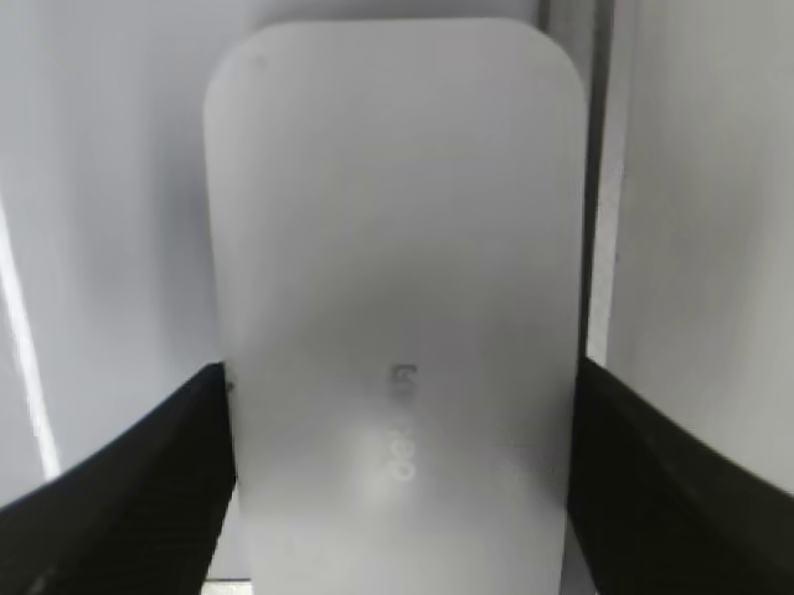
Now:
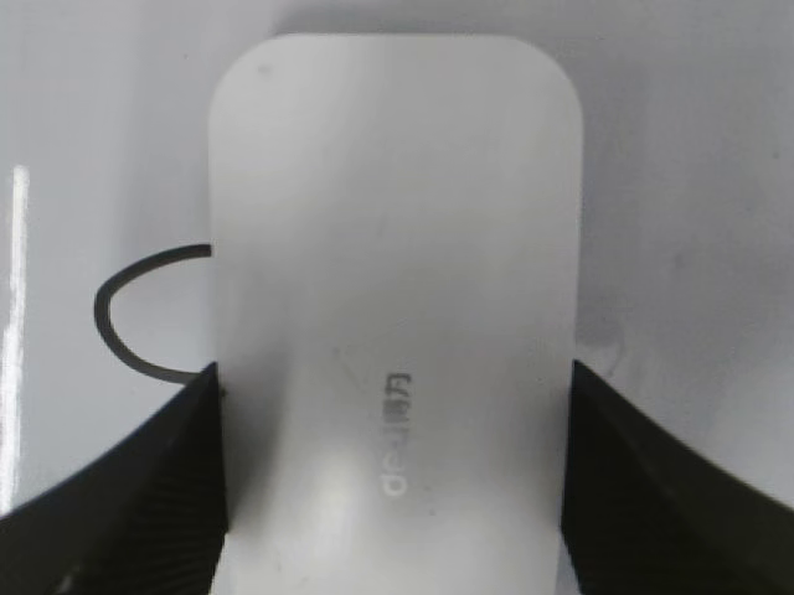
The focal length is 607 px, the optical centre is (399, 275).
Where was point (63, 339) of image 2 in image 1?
out of view
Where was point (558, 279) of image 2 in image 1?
moved
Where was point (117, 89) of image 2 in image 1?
out of view
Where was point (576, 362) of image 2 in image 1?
on the gripper
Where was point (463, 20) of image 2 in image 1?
out of view
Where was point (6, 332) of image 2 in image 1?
out of view
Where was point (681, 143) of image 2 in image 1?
out of view
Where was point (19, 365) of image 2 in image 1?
out of view
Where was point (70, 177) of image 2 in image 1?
out of view
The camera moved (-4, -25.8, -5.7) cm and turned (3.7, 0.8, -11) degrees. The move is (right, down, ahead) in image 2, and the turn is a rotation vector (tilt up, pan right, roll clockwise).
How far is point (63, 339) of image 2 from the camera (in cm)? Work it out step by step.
In image 1: out of view, so can't triangulate
Depth ≈ 14.6 cm
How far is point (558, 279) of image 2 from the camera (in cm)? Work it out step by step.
In image 1: it moved, so can't triangulate
Depth ≈ 10.7 cm
